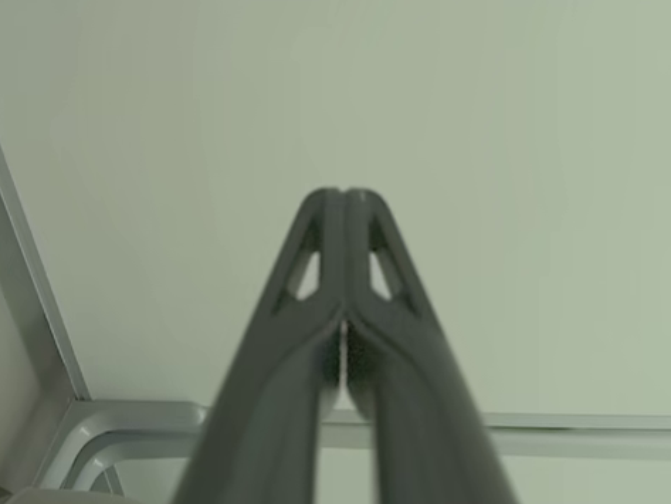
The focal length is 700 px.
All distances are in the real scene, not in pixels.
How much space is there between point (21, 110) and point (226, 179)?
22.0 centimetres

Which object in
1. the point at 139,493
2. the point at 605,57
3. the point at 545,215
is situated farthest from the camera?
the point at 139,493

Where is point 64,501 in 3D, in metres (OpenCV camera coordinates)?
(-0.271, 0.250, 0.720)

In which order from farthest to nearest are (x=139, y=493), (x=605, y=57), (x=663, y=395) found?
(x=139, y=493), (x=663, y=395), (x=605, y=57)

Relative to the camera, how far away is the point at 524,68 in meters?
0.608

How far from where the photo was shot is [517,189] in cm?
69.0

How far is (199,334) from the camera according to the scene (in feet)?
2.841

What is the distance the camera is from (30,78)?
2.181 feet

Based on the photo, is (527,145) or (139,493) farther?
(139,493)

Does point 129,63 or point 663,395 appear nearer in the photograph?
point 129,63

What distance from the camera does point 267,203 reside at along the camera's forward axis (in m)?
0.733

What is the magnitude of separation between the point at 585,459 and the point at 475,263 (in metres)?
0.360

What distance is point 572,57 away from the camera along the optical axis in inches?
23.45

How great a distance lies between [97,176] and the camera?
730mm

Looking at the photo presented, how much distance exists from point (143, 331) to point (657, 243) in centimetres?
59.7

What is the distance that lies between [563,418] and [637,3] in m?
0.533

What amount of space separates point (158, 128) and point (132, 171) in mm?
63

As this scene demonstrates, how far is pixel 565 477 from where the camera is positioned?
0.967 meters

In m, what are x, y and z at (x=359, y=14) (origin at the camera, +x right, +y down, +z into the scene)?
(0.024, -0.212, 0.595)

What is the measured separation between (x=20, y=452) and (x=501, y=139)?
29.01 inches

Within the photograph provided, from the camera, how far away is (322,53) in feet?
2.039

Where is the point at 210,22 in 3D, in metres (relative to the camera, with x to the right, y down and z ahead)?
(-0.112, -0.211, 0.611)
